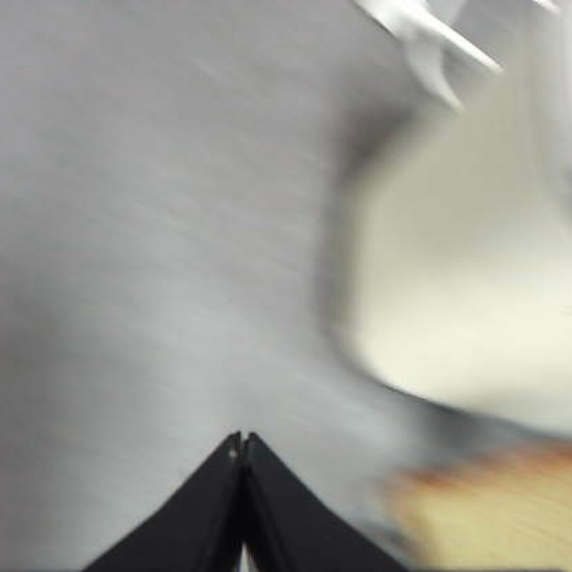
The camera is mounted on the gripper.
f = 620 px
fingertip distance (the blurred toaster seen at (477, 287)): 17.8 cm.
